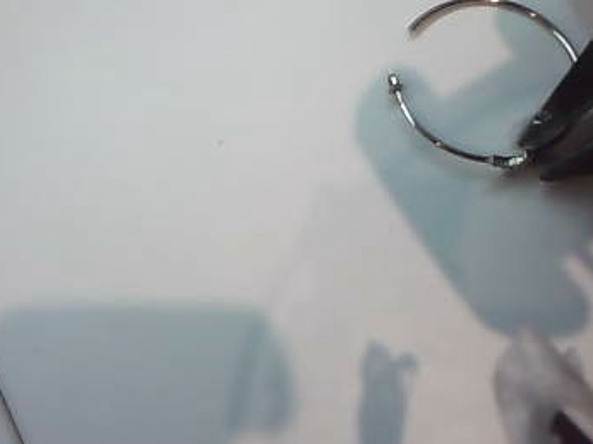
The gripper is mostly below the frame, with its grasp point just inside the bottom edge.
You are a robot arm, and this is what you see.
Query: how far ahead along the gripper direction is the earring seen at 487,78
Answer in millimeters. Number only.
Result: 138
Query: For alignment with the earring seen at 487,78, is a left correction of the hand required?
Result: No
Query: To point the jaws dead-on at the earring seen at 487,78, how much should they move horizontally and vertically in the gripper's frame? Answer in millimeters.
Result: right by 64, down by 22
